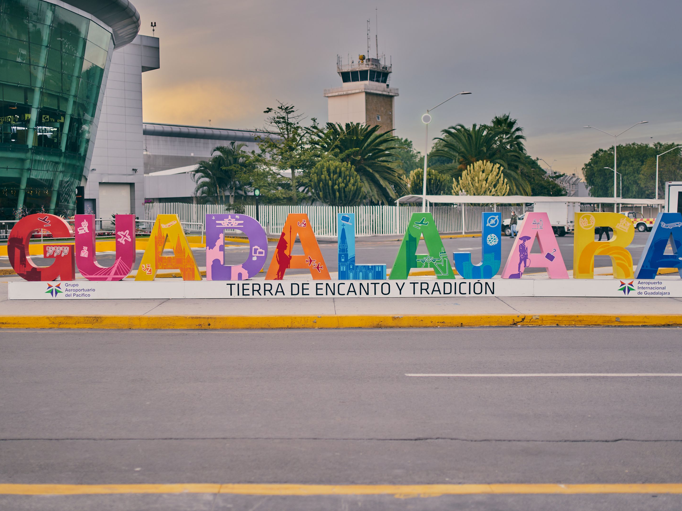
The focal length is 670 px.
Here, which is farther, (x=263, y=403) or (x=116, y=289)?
(x=116, y=289)

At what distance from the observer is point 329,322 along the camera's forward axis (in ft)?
36.0

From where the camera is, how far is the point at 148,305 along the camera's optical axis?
12.4 meters

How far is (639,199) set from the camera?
67513 millimetres

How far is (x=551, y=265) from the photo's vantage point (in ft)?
44.4

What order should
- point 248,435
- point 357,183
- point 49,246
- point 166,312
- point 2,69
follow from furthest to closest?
point 357,183
point 2,69
point 49,246
point 166,312
point 248,435

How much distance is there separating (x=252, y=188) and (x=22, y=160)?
1883cm

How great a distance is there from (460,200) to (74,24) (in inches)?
1090

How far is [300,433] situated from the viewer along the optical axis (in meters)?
5.72

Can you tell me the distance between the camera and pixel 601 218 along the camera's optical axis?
537 inches

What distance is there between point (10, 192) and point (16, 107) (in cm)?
502

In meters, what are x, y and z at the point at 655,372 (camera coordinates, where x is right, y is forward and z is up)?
(3.64, 7.79, -1.35)

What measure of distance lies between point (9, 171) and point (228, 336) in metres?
33.0

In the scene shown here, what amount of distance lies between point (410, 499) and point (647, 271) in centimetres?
1052

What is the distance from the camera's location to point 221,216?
1326cm

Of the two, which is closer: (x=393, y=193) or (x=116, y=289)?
(x=116, y=289)

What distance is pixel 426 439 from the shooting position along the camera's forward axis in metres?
5.58

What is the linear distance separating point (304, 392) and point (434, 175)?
183ft

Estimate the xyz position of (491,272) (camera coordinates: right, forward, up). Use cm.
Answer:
(301, 1341, -34)

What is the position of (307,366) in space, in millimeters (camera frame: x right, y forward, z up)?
(-408, 8159, -1355)

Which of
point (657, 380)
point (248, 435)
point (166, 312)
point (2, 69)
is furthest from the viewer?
point (2, 69)

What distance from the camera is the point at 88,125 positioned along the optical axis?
4304 centimetres

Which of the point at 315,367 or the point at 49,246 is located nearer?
the point at 315,367
